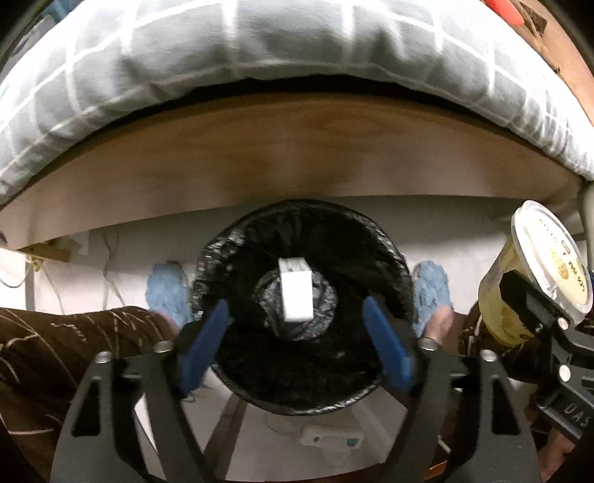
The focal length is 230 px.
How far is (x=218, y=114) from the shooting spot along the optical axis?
0.415 ft

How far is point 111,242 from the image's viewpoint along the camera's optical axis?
0.509 metres

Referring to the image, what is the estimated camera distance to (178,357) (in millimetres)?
69

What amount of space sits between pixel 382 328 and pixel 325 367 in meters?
0.287

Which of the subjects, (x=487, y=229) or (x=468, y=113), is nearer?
(x=468, y=113)

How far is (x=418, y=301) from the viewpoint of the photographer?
0.472 meters

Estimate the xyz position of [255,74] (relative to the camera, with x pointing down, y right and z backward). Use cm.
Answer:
(-7.8, -1.8, -8.3)

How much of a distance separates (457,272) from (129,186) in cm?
73.5

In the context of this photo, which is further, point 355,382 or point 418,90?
point 355,382

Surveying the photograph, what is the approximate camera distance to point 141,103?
8.2cm

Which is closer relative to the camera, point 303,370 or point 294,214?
point 294,214

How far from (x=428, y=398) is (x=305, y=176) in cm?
21.8

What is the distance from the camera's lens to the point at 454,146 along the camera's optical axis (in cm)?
17.0

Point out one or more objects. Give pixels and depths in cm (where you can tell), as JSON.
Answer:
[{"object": "black-lined trash bin", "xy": [223, 256], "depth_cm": 27.5}, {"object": "white box", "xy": [295, 294]}, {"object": "pale floor", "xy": [464, 230], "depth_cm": 55.5}]

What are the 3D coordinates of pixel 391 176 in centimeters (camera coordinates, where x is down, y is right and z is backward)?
(-7.9, 11.1, -24.0)

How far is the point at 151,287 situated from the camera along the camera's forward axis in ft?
1.510

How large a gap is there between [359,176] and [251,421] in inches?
23.35

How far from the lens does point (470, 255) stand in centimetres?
54.3
